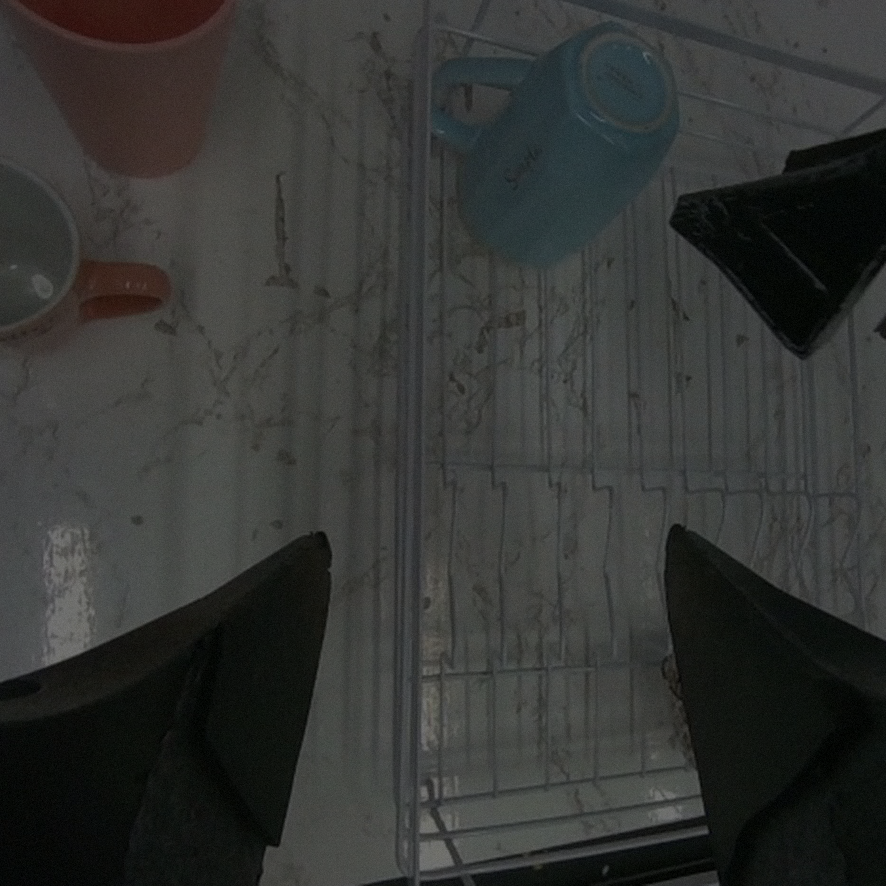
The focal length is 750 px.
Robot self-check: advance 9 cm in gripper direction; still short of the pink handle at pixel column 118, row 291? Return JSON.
{"estimate": true}
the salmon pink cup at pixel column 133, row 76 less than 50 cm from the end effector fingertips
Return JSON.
{"estimate": true}
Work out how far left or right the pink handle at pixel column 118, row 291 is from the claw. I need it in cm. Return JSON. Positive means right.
{"right_cm": -15.1}
